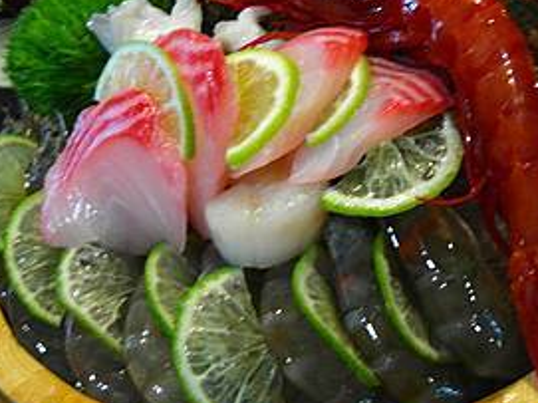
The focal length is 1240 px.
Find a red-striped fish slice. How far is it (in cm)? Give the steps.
Pixel: (207, 114)
Endpoints: (197, 32), (209, 233)
Size in the image = √((209 - 197)² + (233 - 32)²) = 201 px
True size ≈ 6.9 cm
Depth = focal length × true size / size in the image = 1240 × 6.9 / 201 = 42.6 cm
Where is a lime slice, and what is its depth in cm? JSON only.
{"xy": [229, 358], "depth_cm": 39.8}
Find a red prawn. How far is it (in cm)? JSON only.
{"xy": [483, 108], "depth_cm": 42.9}
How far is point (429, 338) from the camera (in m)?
0.407
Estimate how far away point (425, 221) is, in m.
0.410
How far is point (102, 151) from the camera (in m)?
0.415
